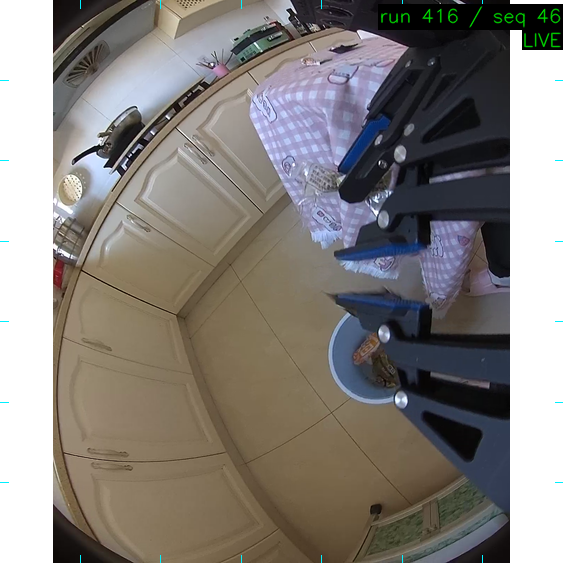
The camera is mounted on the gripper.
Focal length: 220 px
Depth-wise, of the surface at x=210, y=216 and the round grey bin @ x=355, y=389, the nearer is the round grey bin @ x=355, y=389.
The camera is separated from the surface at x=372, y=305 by 3.4 in.
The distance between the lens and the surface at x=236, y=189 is 39.4 in.
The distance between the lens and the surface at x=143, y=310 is 39.2 in.
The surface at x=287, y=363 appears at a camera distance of 32.6 in.
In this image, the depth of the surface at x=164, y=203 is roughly 33.0 in.
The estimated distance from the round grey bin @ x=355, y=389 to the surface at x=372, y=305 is 18.3 in.
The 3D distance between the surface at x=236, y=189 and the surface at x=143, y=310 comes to 32.6 in.
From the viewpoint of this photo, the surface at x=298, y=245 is 41.9 in away.
